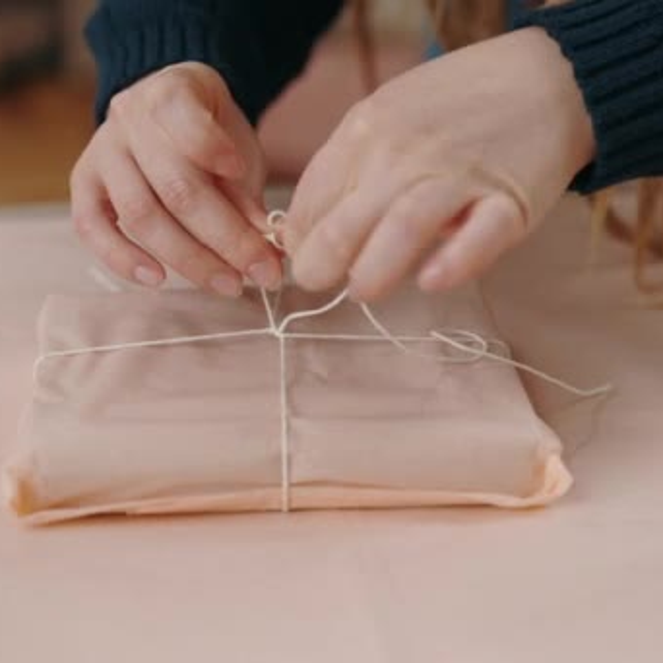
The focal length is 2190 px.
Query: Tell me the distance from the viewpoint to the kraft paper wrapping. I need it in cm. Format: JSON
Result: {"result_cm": 98.0}
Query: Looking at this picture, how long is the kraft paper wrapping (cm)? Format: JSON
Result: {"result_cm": 23.5}
